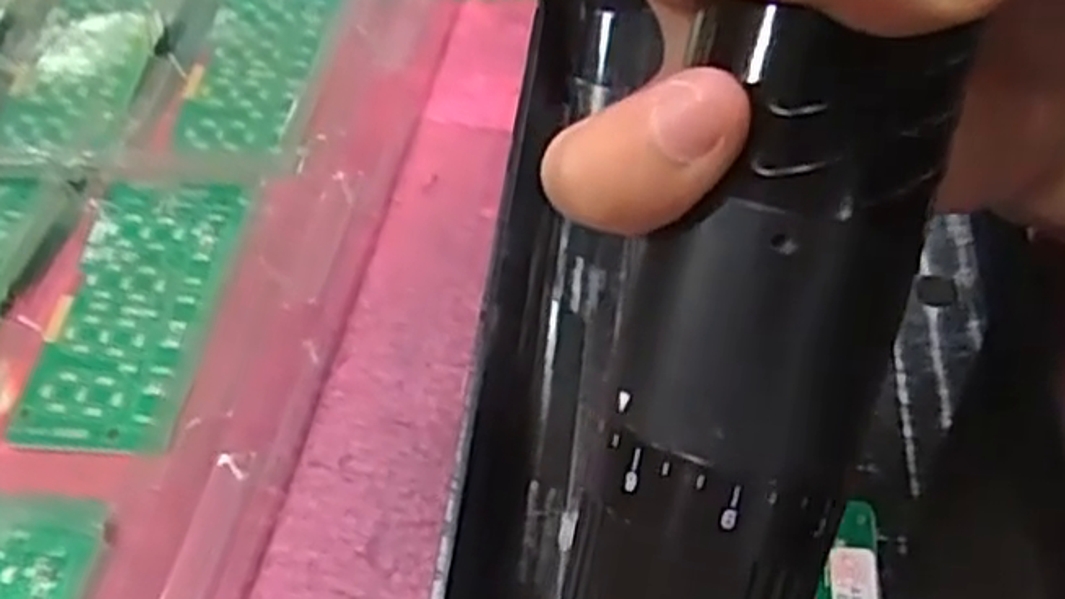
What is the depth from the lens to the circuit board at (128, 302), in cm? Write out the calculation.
Edges: (182, 184), (82, 451)
Real size across the view ≈ 8.4 cm
Size in pixels = √((182 − 82)² + (451 − 184)²) = 285 px
Focal length ≈ 1090 px
Distance from the camera = focal length × real size / size in pixels = 1090 × 8.4 / 285 = 32.1 cm
